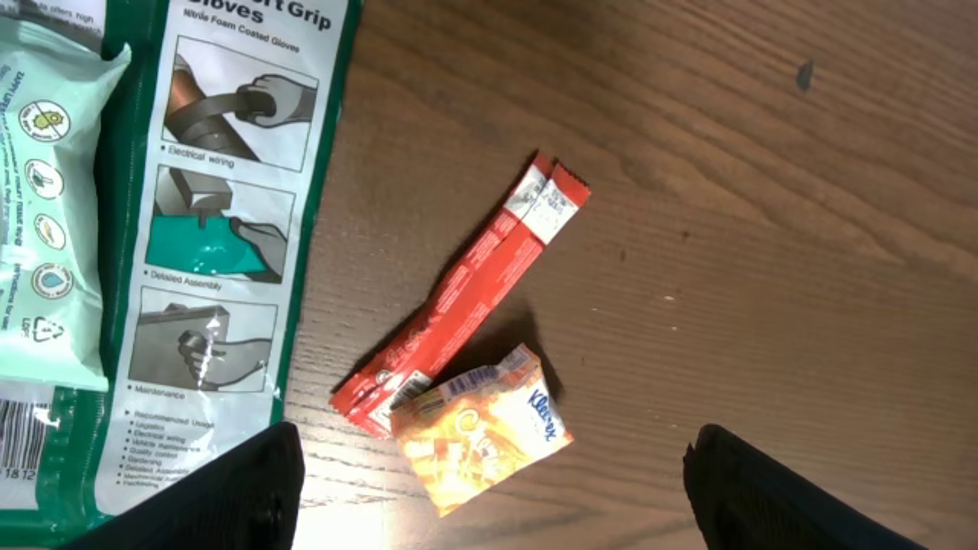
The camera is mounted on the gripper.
If y counts upward from the bottom of the image, does max(y of the pale green pack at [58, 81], y of the barcode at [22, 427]) equal the y of the pale green pack?
yes
With the least rotation, the arm should get the pale green pack off the edge of the image. Should the camera yaw right or left?
right
A horizontal line sweeps up the photo from the bottom edge. Which of the pale green pack or the barcode does it touch first?
the barcode
Where should a text box go to avoid covering the barcode, right or left?
right
